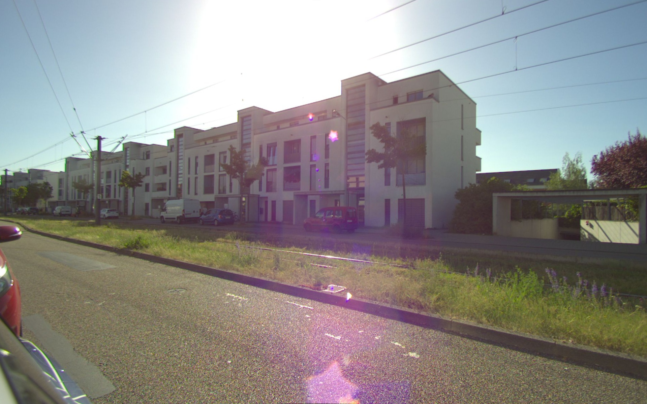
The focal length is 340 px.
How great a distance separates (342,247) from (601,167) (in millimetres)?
25789

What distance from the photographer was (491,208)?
21.7 meters

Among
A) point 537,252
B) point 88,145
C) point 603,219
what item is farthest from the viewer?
point 88,145

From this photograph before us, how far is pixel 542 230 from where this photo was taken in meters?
29.3

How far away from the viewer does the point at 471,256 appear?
37.2 ft

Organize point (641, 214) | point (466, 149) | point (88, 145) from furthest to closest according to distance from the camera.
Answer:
point (466, 149) > point (88, 145) > point (641, 214)

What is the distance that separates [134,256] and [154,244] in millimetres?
1255

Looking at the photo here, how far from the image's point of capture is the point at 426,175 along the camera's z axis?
2572cm

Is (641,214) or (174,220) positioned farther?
(174,220)

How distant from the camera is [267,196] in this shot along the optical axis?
37277mm

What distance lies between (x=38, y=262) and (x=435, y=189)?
78.3 feet

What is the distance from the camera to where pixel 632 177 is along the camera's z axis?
73.4 ft

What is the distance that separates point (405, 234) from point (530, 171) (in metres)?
60.7

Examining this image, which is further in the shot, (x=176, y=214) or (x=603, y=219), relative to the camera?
(x=176, y=214)

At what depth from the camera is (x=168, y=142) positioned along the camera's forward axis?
54998 millimetres

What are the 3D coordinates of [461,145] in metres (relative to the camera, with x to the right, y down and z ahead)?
(13.26, -5.00, 31.17)

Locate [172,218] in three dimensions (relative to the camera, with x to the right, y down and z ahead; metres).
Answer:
(-15.18, 1.77, 34.89)

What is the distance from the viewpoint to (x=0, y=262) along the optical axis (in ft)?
9.82

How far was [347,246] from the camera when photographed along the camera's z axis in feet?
45.0

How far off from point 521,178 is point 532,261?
2561 inches

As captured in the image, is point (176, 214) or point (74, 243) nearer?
point (74, 243)

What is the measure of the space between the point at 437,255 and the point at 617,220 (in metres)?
19.8

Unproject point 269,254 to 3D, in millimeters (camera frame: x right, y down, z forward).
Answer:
(-1629, 1710, 11056)
